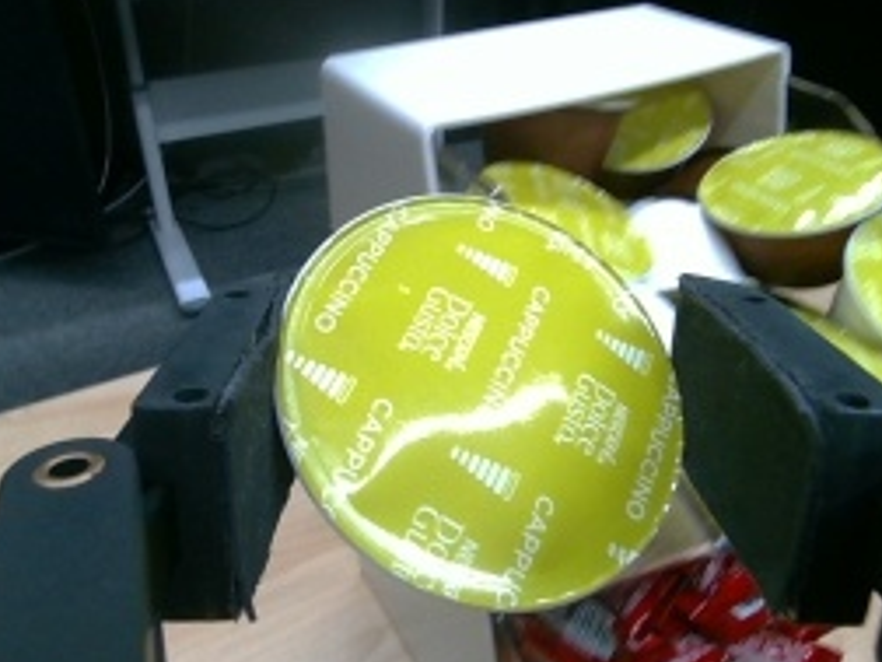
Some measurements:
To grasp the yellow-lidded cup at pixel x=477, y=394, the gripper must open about 1.8 inches.
